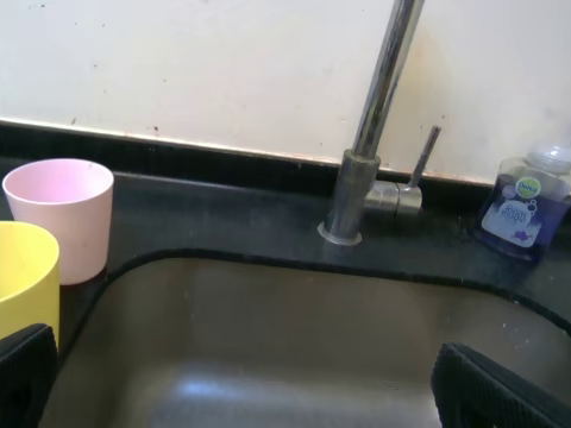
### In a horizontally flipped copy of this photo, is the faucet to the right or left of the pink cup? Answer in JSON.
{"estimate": "left"}

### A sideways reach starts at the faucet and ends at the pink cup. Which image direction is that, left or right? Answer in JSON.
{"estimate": "left"}

